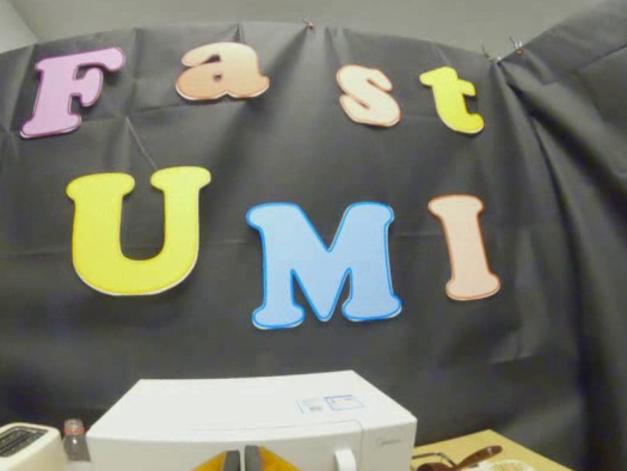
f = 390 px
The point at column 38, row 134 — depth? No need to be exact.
0.82 m
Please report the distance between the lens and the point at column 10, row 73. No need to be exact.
0.83 m
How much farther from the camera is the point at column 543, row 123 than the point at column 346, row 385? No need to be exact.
0.58 m
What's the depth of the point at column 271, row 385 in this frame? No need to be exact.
0.62 m
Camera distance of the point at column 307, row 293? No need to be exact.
0.86 m
